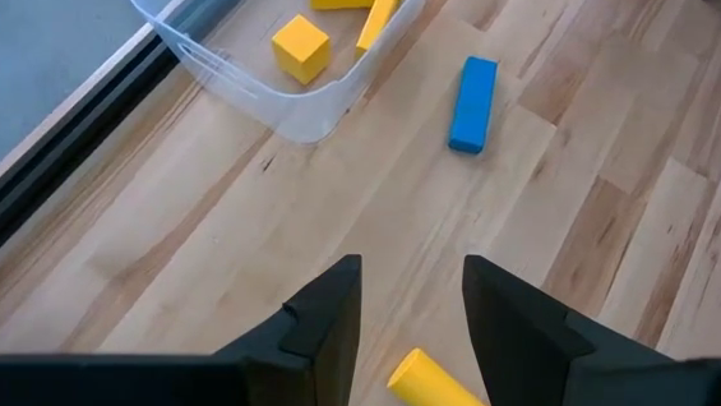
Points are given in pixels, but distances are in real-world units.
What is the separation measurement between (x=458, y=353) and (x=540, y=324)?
21.6cm

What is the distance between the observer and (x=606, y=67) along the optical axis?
33.7 cm

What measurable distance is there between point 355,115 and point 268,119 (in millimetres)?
65

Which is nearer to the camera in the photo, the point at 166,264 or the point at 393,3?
the point at 166,264

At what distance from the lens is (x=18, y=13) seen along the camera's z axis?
54.85 inches

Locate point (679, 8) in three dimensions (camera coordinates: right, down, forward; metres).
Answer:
(0.290, -0.177, 0.358)

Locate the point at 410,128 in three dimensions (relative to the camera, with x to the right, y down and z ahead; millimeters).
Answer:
(38, -57, 314)

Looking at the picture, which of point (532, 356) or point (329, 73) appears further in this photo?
point (329, 73)

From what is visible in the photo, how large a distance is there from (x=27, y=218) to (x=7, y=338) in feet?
0.249

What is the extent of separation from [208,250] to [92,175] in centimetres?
10.0

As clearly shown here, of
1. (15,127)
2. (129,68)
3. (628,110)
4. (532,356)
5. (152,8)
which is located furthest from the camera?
(15,127)

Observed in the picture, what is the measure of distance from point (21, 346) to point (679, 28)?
21.90 inches

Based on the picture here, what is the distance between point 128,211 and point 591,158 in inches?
13.40

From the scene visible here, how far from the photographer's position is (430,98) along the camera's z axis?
32.2 centimetres

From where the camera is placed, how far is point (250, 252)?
0.282m

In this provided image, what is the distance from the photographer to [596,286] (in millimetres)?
282

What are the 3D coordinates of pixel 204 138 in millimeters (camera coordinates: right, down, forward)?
(-113, -47, 306)

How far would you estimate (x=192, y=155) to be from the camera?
302 mm

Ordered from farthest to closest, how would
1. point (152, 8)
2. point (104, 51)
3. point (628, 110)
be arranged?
point (104, 51)
point (628, 110)
point (152, 8)

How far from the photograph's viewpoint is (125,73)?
0.990 feet

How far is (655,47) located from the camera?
0.344 m

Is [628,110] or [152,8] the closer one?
[152,8]

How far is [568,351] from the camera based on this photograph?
60mm
